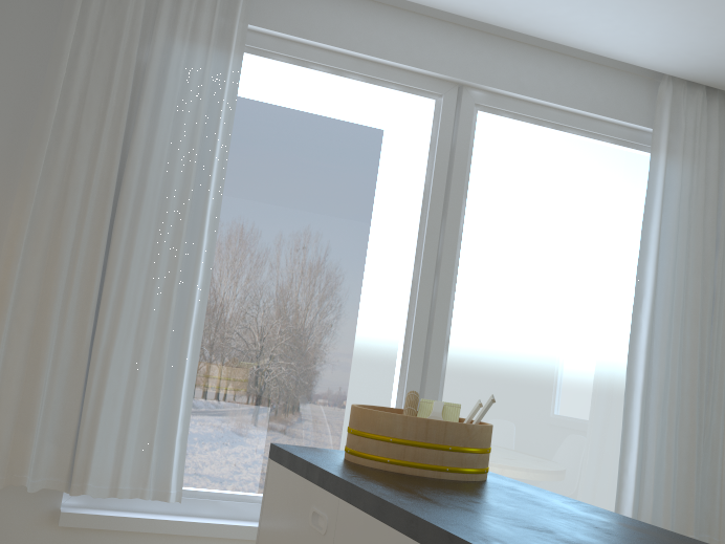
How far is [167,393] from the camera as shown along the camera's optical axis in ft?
11.3

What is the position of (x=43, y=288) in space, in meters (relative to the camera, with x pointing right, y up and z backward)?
(-1.13, -0.06, -3.29)

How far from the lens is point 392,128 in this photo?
156 inches

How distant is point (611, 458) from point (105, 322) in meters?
2.35

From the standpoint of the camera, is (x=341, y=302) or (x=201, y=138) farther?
(x=341, y=302)

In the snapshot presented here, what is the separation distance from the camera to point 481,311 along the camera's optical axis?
13.3 feet

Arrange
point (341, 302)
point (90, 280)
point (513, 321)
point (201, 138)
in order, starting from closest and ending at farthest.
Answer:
point (90, 280) → point (201, 138) → point (341, 302) → point (513, 321)

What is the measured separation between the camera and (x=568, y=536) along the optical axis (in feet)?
5.42

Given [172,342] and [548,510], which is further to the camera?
[172,342]

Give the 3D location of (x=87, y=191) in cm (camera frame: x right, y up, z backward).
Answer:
(-100, 29, -336)

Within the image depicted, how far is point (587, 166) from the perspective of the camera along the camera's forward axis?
430 cm

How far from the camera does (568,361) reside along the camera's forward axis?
13.8 ft

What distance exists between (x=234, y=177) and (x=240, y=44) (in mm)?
529

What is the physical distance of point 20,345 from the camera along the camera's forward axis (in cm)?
326

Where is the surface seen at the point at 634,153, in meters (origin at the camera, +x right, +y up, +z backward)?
(1.30, 0.56, -4.39)

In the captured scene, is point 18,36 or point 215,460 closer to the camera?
point 18,36

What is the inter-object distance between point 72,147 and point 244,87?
0.75 metres

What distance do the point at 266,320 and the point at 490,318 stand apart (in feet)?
3.31

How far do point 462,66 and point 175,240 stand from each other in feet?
4.84

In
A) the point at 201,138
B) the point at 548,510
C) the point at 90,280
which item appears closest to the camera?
the point at 548,510

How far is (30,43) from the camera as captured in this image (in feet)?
11.1

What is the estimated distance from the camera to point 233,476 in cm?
366

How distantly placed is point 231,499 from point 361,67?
6.00ft
